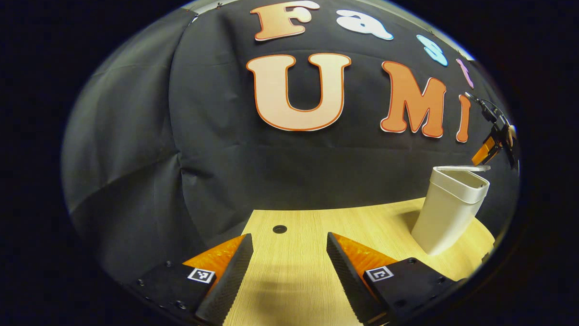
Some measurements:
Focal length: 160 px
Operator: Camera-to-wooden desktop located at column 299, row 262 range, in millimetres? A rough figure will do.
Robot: ~403 millimetres
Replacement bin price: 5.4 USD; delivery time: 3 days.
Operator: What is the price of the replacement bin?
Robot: The replacement bin costs 5.4 USD.
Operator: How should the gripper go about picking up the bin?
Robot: Grip it gently by its sides and keep it upright as you lift.
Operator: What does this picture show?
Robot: It shows a gripper over a wooden table with a pale bin on it, in front of a black backdrop decorated with big letters.
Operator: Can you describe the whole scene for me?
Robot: A fisheye view shows two gripper fingers with orange parts and square markers reaching over a light wooden table. A pale bin with a lid stands on the right side of the table, and part of another device shows at the far right. Behind the table hangs a dark cloth with large colourful letters on it.
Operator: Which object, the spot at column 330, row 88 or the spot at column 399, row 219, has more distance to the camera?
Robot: the spot at column 399, row 219
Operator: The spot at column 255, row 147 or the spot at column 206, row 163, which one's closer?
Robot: the spot at column 206, row 163
